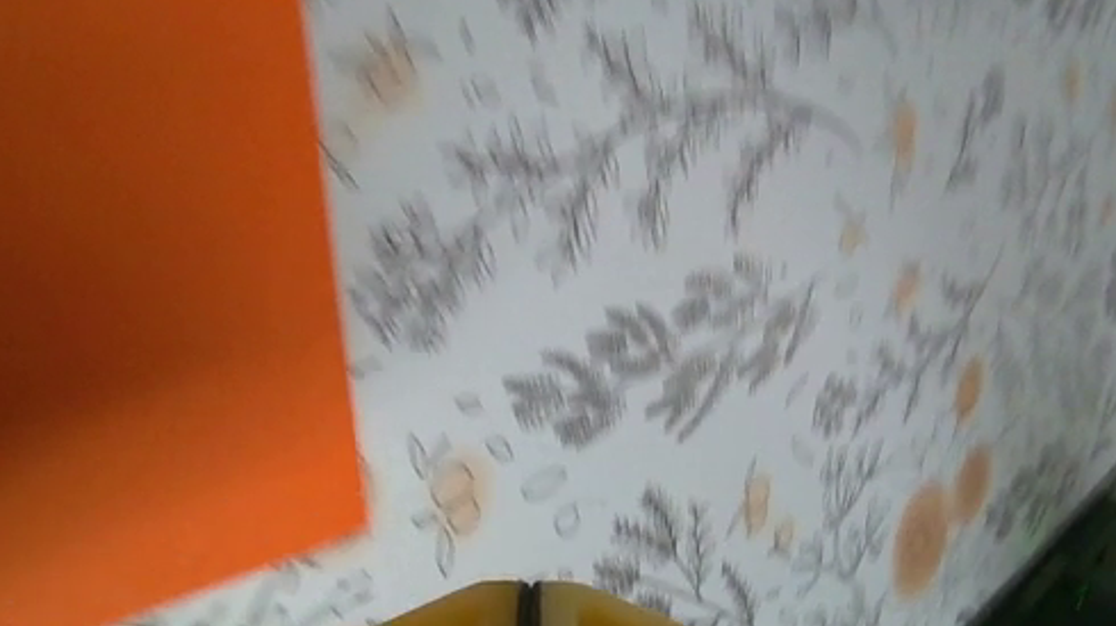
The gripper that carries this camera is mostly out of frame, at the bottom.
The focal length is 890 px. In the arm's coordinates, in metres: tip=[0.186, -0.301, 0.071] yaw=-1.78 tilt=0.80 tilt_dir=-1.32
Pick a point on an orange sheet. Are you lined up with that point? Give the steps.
Orange sheet: at (62, 390)
Where the gripper would land if it went straight down: (274, 494)
Offset right in the picture ≈ -0.030 m
Offset up in the picture ≈ 0.021 m
Picture right, in the arm's axes = (cos(yaw), sin(yaw)) = (cos(-1.78), sin(-1.78)) = (-0.208, -0.978)
Picture up, in the arm's axes = (-sin(yaw), cos(yaw)) = (0.978, -0.208)
Move = offset right × picture right + offset up × picture up = -0.030 × (-0.208, -0.978) + 0.021 × (0.978, -0.208) = (0.027, 0.025) m
Goal = tip + move = (0.186, -0.301) + (0.027, 0.025) = (0.213, -0.276) m
Length of the move = √(0.027² + 0.025²) = 0.037 m
Lined up (within 0.02 m)? 0.037 ≥ 0.02, so no
